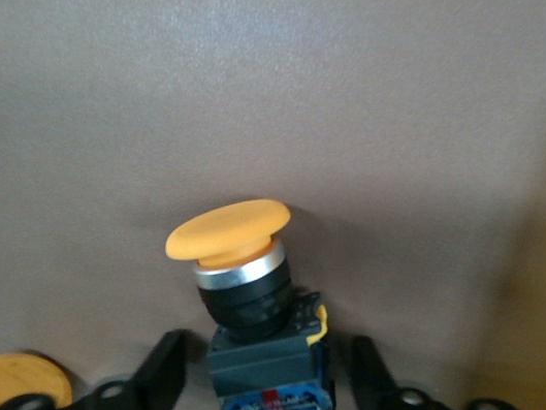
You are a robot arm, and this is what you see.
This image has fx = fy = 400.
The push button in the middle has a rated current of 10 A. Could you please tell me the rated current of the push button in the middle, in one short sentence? Its rated current is 10 A.
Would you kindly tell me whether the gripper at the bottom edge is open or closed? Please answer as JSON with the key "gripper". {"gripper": "open"}
Give me the depth of point column 470, row 323. I need it in cm. 13.8
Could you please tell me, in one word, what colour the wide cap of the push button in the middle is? Yellow
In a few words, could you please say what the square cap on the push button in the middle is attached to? The cap is round, not square.
Any idea how far the yellow button at column 245, row 300 is from point column 70, row 317 in cm? 8.5
